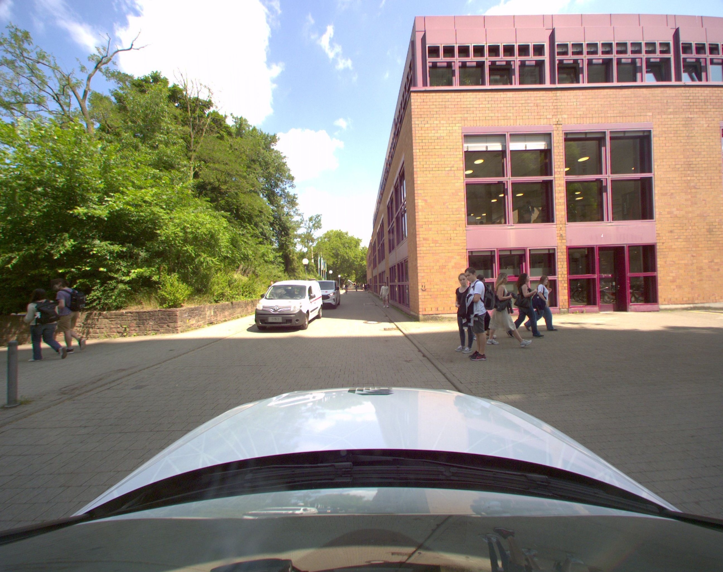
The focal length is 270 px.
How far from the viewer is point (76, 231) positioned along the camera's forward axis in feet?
28.4

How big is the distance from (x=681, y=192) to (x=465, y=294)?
13028 mm

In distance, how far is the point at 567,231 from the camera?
36.0 feet

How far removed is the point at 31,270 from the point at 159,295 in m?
3.83

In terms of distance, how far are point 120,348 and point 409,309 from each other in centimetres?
1024

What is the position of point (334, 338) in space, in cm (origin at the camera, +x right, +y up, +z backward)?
(-96, -160, -815)

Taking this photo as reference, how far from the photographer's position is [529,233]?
431 inches

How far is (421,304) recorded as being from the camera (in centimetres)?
1077

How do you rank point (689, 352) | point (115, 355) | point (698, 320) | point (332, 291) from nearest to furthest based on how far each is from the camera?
point (689, 352)
point (115, 355)
point (698, 320)
point (332, 291)

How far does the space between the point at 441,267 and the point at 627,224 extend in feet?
25.6

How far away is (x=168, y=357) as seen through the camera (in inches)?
238

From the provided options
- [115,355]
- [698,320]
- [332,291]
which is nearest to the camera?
[115,355]

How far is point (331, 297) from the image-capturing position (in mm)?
17673

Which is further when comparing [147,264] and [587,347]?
[147,264]

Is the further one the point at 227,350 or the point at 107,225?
the point at 107,225

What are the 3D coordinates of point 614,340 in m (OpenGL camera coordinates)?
(5.70, -1.28, -6.22)

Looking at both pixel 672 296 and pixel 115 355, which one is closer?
pixel 115 355

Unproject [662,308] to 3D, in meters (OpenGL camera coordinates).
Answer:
(12.12, -0.99, -11.08)

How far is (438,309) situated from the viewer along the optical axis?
1084 centimetres

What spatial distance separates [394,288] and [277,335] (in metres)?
10.5

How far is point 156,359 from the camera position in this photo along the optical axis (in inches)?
229

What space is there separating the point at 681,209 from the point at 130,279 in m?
21.0

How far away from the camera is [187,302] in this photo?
10171 millimetres
